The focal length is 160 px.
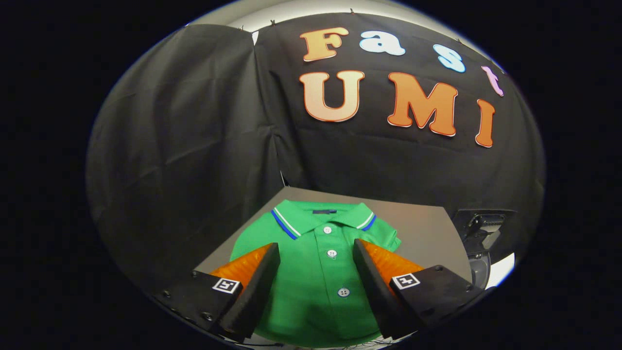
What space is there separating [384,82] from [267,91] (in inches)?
26.03

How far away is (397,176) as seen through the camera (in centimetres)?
77.6

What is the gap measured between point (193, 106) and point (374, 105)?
0.847 m

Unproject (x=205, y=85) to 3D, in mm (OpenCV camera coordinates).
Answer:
(-505, -514, 464)

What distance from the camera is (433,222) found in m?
0.258

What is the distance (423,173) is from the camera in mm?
701

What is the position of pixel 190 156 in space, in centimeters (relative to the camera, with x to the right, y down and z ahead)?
(-54.5, -12.7, 53.7)

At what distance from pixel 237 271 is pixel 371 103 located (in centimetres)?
83.3

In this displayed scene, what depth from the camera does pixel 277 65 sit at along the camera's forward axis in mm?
695

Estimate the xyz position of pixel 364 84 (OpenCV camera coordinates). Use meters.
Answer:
(0.248, -0.544, 0.611)

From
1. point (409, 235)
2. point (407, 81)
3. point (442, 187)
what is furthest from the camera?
point (442, 187)

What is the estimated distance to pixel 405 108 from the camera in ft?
1.951

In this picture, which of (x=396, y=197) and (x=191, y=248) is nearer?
(x=191, y=248)

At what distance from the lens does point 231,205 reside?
78.9 cm

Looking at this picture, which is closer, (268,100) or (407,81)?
(407,81)

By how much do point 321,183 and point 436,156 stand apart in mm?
704

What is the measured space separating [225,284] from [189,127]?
73.2 cm

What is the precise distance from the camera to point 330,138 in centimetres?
83.2

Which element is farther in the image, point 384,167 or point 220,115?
point 384,167

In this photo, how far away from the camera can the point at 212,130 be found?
60.1 cm

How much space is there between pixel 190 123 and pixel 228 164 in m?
0.326

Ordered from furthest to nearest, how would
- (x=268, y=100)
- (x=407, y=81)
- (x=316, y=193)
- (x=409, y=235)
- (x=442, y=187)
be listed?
(x=268, y=100)
(x=442, y=187)
(x=407, y=81)
(x=316, y=193)
(x=409, y=235)

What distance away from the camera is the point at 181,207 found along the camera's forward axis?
0.529 meters
